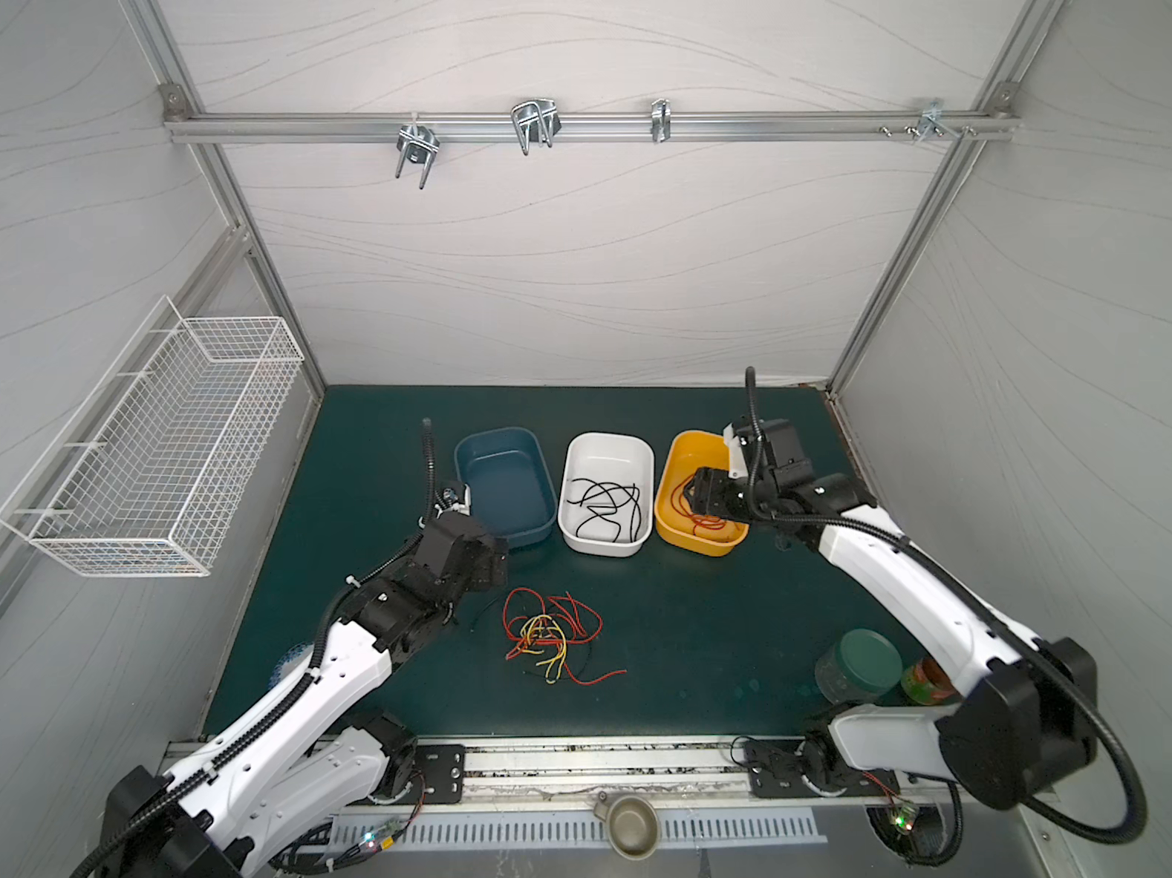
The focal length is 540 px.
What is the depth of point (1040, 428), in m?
0.753
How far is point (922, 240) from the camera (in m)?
0.974
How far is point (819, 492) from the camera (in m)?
0.582
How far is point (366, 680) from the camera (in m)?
0.504
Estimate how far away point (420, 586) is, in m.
0.589
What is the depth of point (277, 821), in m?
0.490
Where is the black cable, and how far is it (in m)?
(603, 499), 1.042 m
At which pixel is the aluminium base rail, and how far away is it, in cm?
(784, 770), 74.7 cm
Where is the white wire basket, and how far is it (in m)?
(154, 470), 0.694 m
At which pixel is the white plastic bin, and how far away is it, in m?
(605, 487), 1.051 m
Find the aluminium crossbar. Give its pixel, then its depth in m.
(573, 122), 0.804 m
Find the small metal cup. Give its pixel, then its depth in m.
(631, 821), 0.706 m
